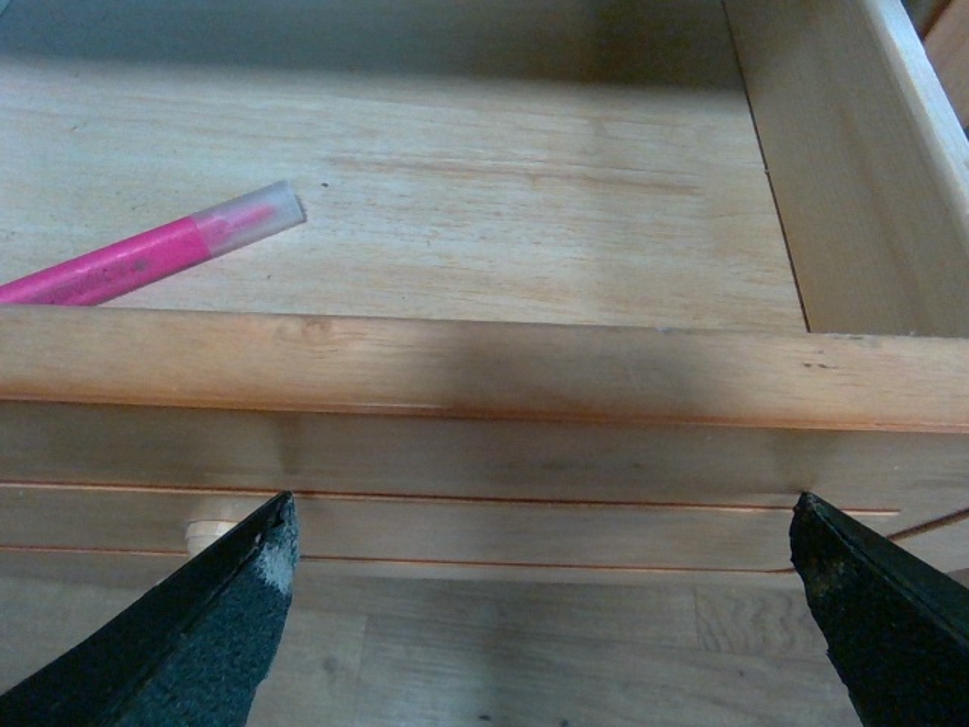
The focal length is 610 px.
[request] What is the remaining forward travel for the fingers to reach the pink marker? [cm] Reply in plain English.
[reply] I'd say 11.8 cm.
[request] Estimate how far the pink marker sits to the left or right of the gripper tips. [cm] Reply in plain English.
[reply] My estimate is 12.4 cm left.
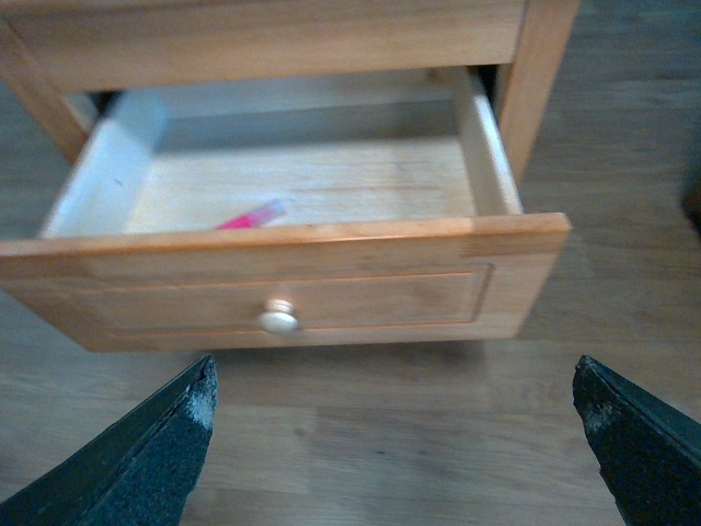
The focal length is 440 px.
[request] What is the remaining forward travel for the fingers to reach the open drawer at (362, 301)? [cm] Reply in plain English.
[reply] I'd say 17.8 cm.
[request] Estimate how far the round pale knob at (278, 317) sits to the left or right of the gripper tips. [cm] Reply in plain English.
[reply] My estimate is 5.8 cm left.
